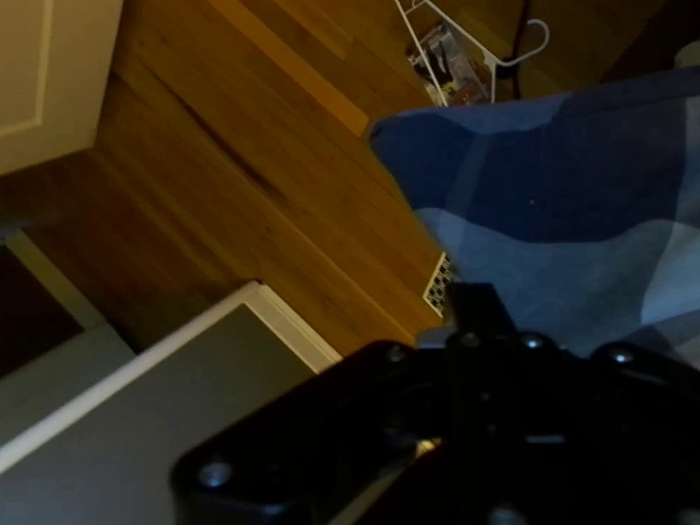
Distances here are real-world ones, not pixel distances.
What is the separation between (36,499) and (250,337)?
665mm

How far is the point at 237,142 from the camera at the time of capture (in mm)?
1566

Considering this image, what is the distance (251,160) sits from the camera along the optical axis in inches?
61.60

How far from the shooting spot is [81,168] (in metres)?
2.181

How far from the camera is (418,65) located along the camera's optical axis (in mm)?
1103

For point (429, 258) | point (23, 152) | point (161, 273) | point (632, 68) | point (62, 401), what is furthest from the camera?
point (62, 401)

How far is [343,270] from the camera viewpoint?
1.549 meters

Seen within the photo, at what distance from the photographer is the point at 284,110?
140.4 cm

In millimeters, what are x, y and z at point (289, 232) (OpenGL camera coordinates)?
(-179, 90, -1609)

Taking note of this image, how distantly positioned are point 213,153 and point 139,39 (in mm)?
391

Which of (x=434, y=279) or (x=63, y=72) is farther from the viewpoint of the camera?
(x=63, y=72)

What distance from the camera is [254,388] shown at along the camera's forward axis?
5.205 feet

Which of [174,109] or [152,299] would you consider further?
[152,299]

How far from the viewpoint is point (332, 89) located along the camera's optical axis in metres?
1.280

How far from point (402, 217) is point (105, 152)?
4.200 feet

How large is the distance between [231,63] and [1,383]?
2.020 m

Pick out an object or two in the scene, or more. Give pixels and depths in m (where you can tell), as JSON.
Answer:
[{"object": "blue-grey cloth", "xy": [554, 175]}, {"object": "white hanger", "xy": [494, 57]}, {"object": "wooden floor", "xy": [249, 181], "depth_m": 1.613}]

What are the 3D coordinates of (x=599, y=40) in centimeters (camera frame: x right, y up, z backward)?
(42.7, 38.1, -90.4)
